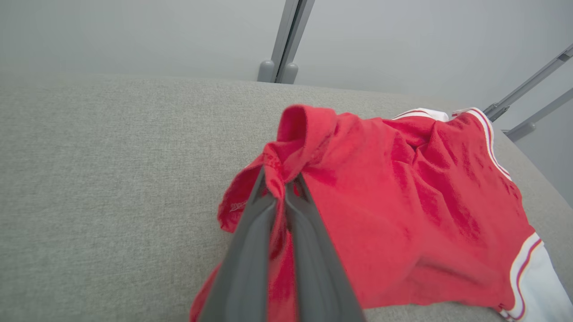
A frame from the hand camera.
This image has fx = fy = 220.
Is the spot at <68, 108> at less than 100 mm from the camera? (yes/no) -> no
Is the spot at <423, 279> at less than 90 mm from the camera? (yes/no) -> no
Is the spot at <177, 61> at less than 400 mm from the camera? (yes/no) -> no
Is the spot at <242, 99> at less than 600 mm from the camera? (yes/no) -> yes
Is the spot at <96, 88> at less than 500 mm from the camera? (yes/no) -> yes
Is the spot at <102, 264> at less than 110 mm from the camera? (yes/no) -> no
